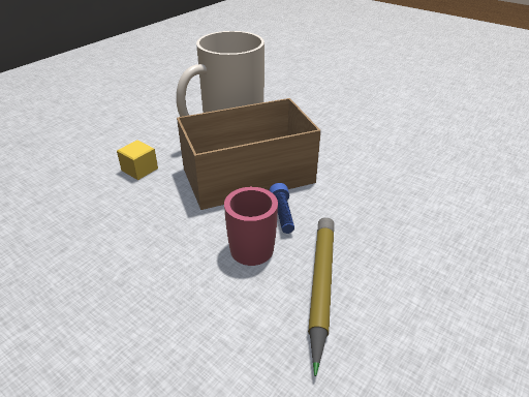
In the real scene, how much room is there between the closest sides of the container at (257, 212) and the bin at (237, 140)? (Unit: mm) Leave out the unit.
46

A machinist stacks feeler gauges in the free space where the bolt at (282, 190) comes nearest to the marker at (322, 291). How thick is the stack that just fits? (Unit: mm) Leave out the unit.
20

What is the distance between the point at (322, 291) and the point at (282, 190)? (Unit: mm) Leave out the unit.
122

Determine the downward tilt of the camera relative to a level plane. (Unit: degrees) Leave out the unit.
39

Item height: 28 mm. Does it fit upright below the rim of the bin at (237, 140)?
yes

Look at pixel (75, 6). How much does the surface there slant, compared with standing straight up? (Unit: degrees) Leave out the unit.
0

